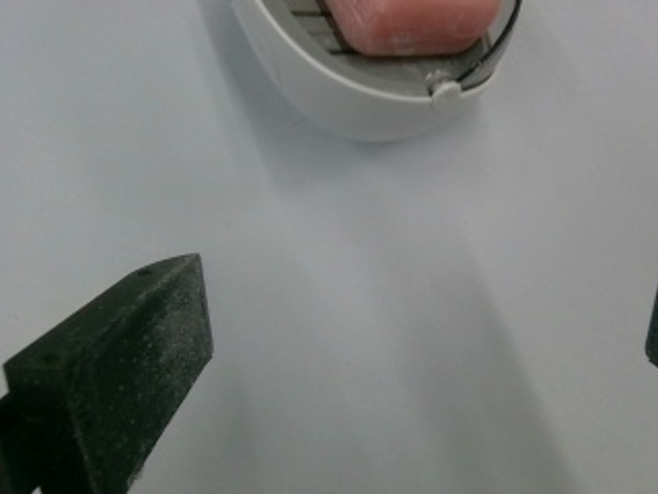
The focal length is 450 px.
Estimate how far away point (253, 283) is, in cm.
16.3
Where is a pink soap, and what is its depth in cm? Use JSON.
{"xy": [391, 27], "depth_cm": 13.2}
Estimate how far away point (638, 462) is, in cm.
14.5
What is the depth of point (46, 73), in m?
0.190
